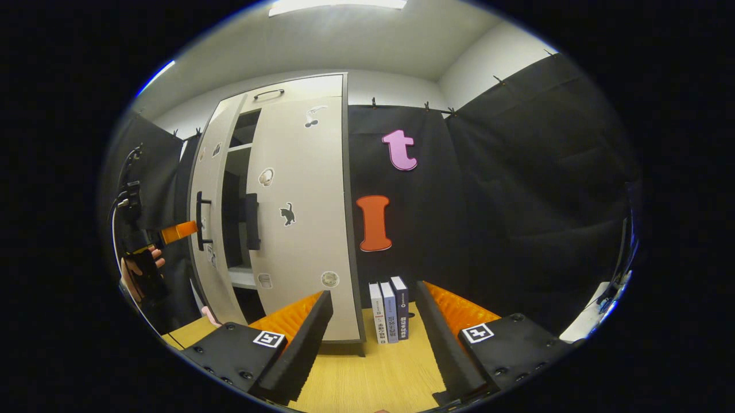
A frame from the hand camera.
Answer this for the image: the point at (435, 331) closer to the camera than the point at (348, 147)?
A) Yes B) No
A) Yes

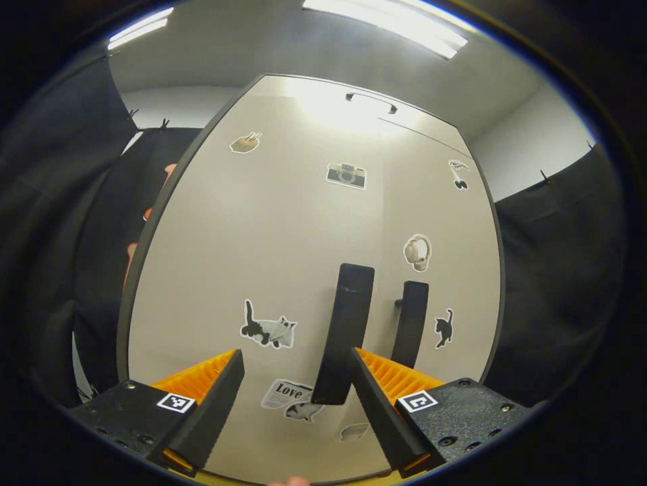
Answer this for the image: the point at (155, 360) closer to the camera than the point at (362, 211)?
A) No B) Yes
B) Yes

